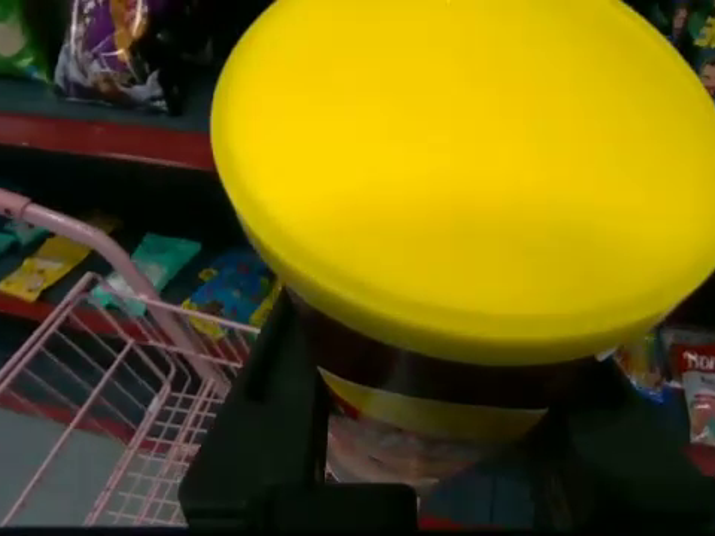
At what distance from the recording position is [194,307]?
2.939 feet

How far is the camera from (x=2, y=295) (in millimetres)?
1004

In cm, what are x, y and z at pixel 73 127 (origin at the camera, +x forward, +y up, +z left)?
(63.7, 18.1, 36.4)

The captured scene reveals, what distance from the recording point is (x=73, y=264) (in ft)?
3.42

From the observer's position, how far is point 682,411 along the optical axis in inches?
27.77

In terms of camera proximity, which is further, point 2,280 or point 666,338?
point 2,280

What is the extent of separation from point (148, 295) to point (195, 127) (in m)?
0.22

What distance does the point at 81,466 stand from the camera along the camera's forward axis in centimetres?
130.7

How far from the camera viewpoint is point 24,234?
1.13 m

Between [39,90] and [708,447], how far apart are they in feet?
3.62

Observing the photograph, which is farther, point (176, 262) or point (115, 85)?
point (176, 262)

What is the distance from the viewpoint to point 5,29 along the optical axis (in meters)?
0.72

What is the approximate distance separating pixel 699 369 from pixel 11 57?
1144 mm

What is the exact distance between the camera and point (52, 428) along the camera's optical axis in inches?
54.63

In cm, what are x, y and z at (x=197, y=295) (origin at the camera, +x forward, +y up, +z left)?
(91.7, -5.2, 29.8)

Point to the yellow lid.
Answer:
(477, 164)

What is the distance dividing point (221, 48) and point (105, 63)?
19.4 centimetres

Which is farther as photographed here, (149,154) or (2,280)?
(2,280)
